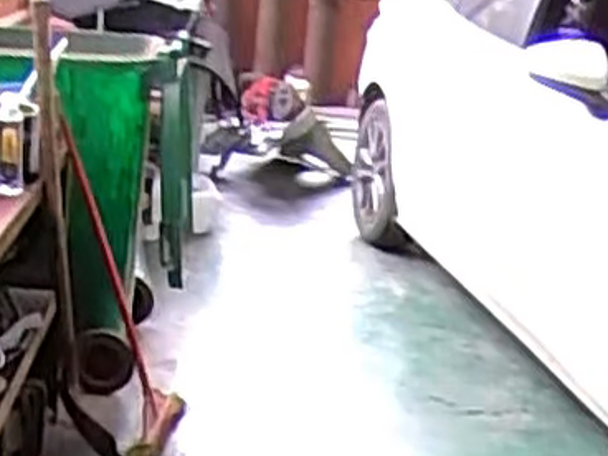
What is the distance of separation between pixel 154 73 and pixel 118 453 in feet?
3.156

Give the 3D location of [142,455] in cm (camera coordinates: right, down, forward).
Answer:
(-37.7, 53.2, 253.5)

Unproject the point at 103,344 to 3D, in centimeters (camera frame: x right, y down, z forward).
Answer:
(-52.9, 30.8, 287.9)

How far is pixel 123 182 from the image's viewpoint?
2.829 m

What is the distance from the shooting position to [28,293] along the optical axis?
2.516 metres

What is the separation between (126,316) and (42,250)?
44.6cm

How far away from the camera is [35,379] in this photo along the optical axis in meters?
2.538

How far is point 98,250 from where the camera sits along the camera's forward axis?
2.780m

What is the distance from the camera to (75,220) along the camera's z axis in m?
2.640

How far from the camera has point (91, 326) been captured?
2803mm

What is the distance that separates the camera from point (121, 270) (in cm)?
286.9

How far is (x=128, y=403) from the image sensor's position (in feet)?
9.165

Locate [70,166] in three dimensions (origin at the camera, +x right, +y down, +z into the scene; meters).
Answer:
(-0.531, -0.140, 2.505)

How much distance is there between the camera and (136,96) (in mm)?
2876

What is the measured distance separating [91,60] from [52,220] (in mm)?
429
